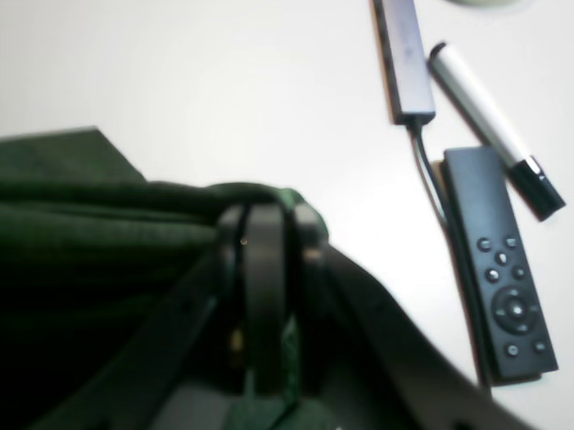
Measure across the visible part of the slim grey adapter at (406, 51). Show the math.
Real span ≈ 3.0 cm
Endpoints: (381, 56), (423, 48)
Span in the image = √((423 - 381)² + (56 - 48)²) = 43 px
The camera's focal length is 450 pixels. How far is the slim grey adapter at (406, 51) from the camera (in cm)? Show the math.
Depth = focal length · real span / span in the image = 450 · 3.0 / 43 = 31.4 cm
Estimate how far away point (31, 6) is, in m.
0.30
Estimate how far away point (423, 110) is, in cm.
30.9
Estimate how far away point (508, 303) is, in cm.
27.7
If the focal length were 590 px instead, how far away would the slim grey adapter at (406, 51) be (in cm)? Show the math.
Depth = focal length · real span / span in the image = 590 · 3.0 / 43 = 41.2 cm
